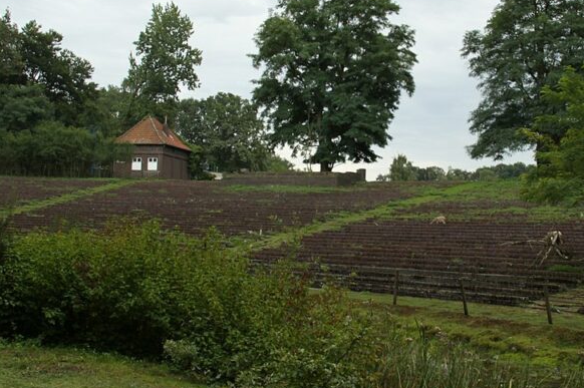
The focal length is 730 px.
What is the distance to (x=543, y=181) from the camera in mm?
21086

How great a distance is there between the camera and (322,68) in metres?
61.7

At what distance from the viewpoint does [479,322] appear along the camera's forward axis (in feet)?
53.0

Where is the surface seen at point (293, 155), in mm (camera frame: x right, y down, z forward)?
(176, -3300, 62611)

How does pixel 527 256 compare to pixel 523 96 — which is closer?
pixel 527 256

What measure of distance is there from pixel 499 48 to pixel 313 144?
17298 millimetres

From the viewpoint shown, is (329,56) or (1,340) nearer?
(1,340)

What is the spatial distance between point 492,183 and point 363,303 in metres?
37.8

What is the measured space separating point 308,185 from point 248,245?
41.1 meters

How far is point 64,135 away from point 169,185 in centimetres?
1207

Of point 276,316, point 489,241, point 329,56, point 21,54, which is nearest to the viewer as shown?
point 276,316

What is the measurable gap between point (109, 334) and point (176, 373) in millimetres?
1907

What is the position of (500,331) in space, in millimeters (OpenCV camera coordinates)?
(4440, 2933, 15303)

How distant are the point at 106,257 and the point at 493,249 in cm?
1641

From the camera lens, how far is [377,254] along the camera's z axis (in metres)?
26.4

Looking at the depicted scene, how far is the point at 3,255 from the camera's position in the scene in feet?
42.4

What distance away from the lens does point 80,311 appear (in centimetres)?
1248

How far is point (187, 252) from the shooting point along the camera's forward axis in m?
13.4

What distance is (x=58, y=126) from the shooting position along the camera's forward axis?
65.9 m

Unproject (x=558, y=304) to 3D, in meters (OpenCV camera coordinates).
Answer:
(6.75, 2.81, 18.00)

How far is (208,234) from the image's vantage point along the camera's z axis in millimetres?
14203

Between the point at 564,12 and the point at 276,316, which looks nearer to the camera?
the point at 276,316

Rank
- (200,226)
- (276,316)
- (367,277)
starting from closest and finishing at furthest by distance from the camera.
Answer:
(276,316)
(367,277)
(200,226)
